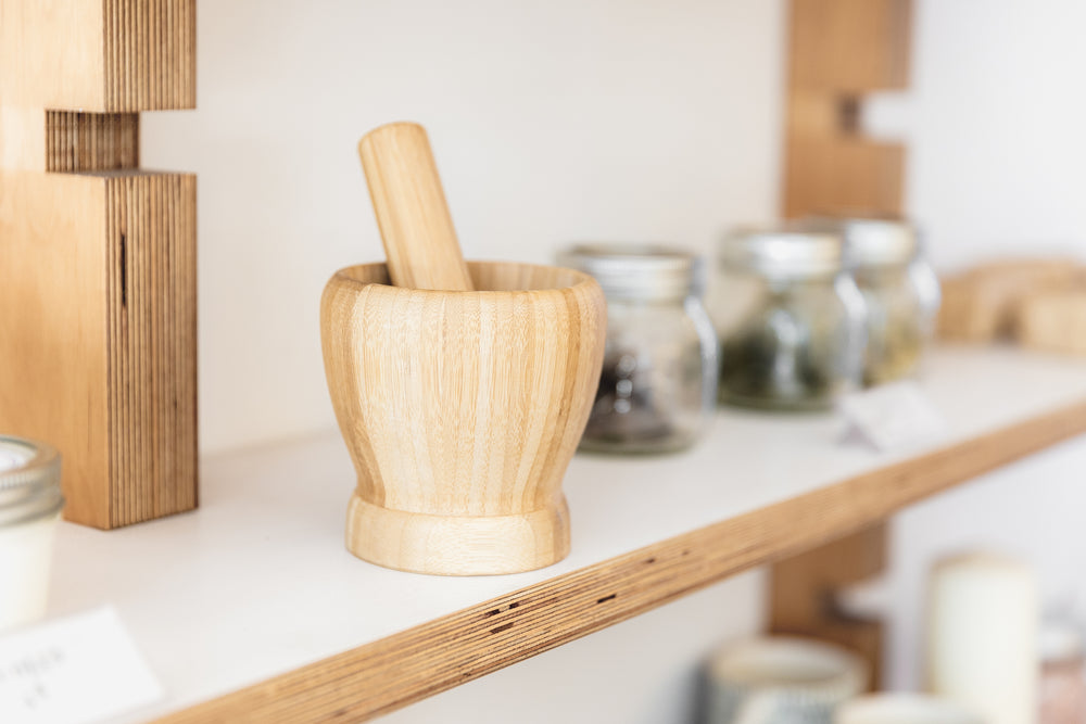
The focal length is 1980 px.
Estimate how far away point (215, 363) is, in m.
0.927
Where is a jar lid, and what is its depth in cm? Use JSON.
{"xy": [639, 270], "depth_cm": 94.5}
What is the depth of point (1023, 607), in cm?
121.2
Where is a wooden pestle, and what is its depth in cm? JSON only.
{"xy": [413, 210], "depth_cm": 81.8}
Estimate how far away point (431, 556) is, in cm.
77.5
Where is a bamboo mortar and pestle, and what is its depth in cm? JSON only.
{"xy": [454, 383], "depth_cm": 74.5}
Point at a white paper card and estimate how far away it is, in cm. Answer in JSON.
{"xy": [894, 416], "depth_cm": 100.4}
